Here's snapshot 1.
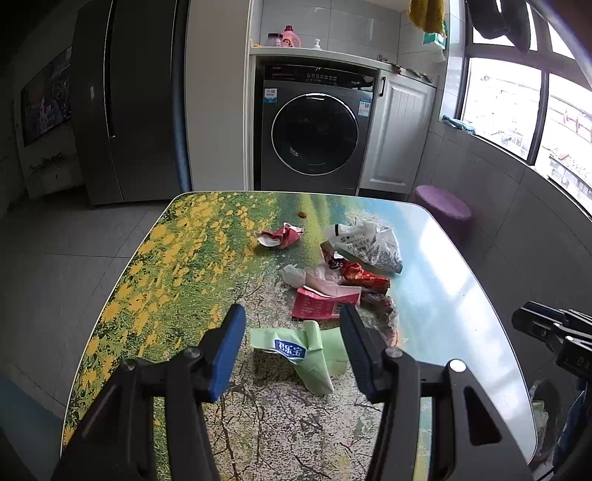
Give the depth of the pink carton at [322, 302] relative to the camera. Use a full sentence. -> The pink carton at [322, 302] sits 23.9 centimeters from the camera.
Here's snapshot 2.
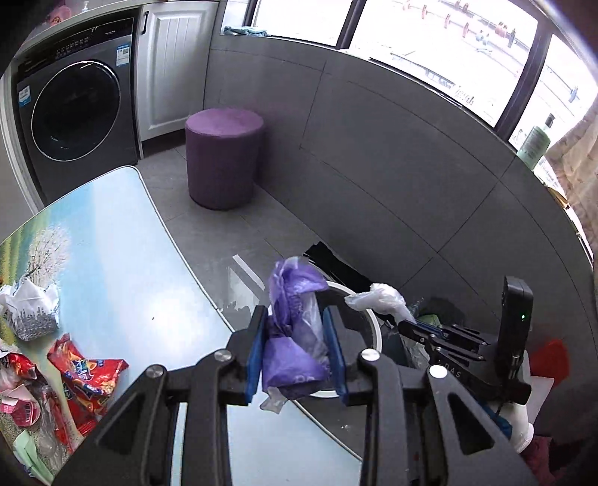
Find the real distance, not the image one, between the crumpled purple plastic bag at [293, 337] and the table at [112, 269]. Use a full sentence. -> Measured in 3D, the distance from the crumpled purple plastic bag at [293, 337] to the table at [112, 269] is 22.5 centimeters.
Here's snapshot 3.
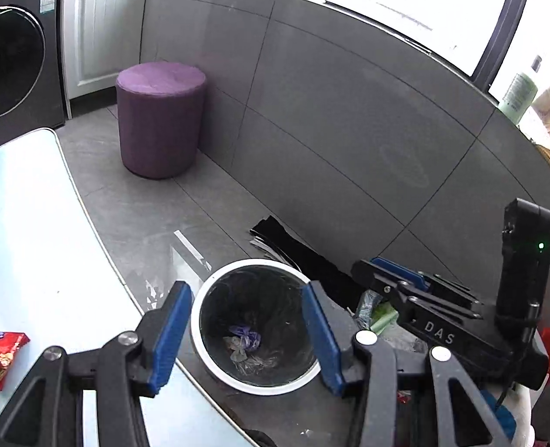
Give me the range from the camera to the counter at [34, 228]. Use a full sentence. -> The camera's distance to the counter at [34, 228] comes out to 19.2 centimeters.
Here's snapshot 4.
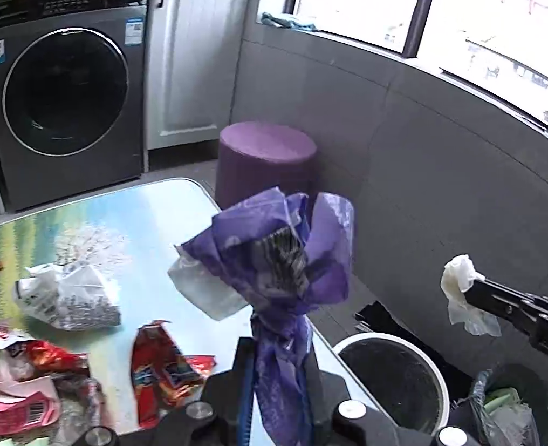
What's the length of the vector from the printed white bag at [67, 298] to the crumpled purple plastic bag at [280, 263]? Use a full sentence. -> Measured point to point, the printed white bag at [67, 298] and the crumpled purple plastic bag at [280, 263] are 25.5 centimeters apart.
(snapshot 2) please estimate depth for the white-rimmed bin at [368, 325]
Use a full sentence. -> The depth of the white-rimmed bin at [368, 325] is 47.3 centimeters.
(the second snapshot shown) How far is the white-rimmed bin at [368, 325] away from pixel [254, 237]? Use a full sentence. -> Going straight from the white-rimmed bin at [368, 325] to pixel [254, 237] covers 56.3 centimeters.
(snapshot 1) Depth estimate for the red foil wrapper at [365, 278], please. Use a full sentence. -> The camera's distance to the red foil wrapper at [365, 278] comes out to 26.4 centimeters.
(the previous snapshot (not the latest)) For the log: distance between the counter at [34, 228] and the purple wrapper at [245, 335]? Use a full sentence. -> The counter at [34, 228] and the purple wrapper at [245, 335] are 49.7 centimeters apart.
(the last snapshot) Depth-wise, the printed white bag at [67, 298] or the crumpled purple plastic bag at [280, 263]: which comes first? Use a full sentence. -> Between the printed white bag at [67, 298] and the crumpled purple plastic bag at [280, 263], the one closer to the camera is the crumpled purple plastic bag.
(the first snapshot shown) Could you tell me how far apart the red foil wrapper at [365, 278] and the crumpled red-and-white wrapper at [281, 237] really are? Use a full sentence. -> In the real scene, the red foil wrapper at [365, 278] and the crumpled red-and-white wrapper at [281, 237] are separated by 12.8 centimeters, point to point.
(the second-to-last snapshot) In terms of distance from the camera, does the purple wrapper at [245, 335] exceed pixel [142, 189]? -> No
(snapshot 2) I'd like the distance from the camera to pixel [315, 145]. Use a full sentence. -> Pixel [315, 145] has a depth from the camera of 74.4 centimeters.
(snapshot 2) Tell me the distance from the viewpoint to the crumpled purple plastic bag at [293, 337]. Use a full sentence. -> Relative to the camera, the crumpled purple plastic bag at [293, 337] sits at a depth of 9.8 centimeters.
